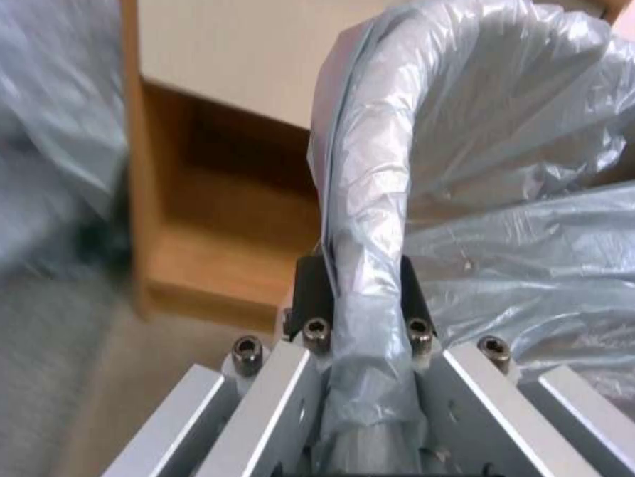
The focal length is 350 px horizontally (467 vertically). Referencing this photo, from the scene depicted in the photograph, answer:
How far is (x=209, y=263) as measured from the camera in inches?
18.54

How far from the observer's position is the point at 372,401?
90 mm

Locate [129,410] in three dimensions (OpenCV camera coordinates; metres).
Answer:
(-0.220, 0.151, 0.402)

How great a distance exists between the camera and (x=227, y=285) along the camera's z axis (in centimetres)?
46.0

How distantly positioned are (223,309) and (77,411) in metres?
0.181

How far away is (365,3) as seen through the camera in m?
0.268

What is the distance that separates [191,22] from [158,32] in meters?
0.028

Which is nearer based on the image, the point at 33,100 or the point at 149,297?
the point at 33,100

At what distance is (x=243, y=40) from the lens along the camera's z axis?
28.2cm

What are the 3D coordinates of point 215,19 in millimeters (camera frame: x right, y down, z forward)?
(-81, -129, 273)

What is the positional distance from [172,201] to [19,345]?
0.709 ft

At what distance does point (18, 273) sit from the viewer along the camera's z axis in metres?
0.409

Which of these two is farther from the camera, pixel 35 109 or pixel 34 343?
pixel 34 343

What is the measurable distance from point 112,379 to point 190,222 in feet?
0.587

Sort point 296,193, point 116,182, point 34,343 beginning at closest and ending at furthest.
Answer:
point 116,182 → point 34,343 → point 296,193

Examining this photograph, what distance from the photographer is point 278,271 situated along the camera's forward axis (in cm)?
49.9

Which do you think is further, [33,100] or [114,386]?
[114,386]

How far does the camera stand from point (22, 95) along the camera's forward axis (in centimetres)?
31.7

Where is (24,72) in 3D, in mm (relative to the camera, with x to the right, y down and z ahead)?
(-280, -119, 328)

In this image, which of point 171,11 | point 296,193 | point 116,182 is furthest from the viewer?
point 296,193

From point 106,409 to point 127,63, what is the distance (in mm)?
291

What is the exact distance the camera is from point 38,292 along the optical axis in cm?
44.5

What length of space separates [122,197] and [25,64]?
125mm
